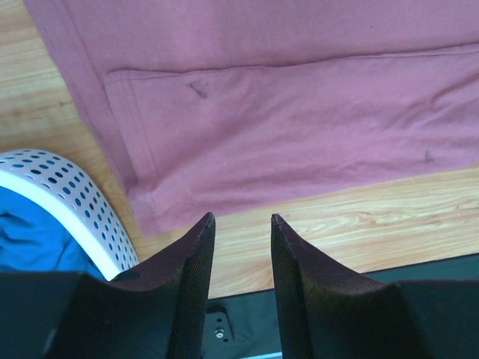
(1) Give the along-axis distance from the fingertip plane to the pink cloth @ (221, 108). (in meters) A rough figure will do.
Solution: roughly 0.13 meters
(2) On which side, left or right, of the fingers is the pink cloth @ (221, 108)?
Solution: left
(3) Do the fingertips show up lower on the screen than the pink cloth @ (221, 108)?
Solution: yes
